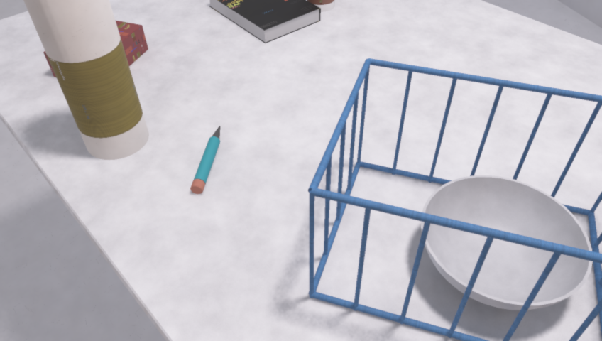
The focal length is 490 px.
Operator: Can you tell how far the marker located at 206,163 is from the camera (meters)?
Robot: Close to 0.645 m.
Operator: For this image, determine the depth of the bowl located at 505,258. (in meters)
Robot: Close to 0.545 m.
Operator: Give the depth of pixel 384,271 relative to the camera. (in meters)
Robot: That's 0.540 m.
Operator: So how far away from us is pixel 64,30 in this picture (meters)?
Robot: Looks like 0.541 m.
